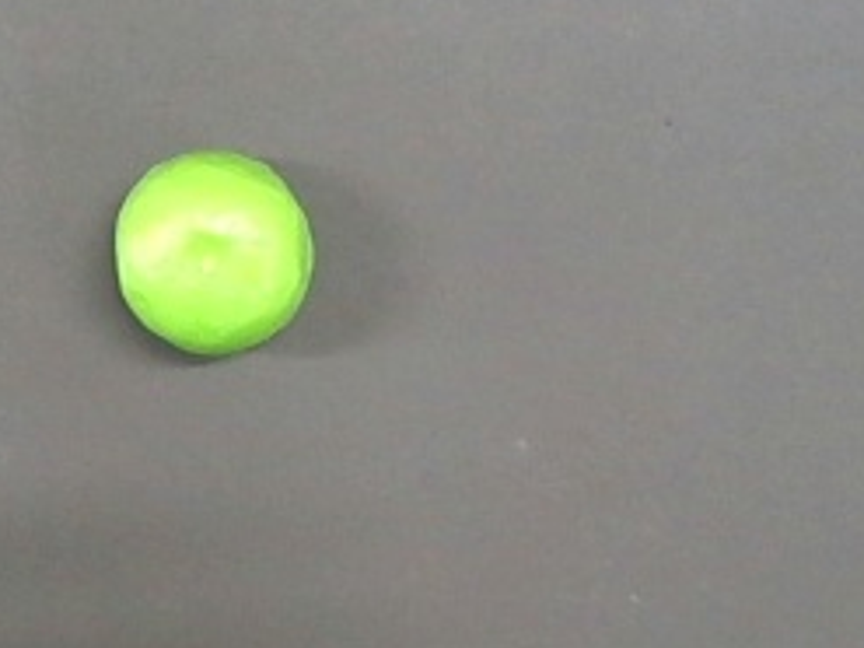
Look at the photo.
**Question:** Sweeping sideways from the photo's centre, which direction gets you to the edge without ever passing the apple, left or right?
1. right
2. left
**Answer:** 1

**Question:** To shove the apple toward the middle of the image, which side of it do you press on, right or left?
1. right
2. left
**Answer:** 2

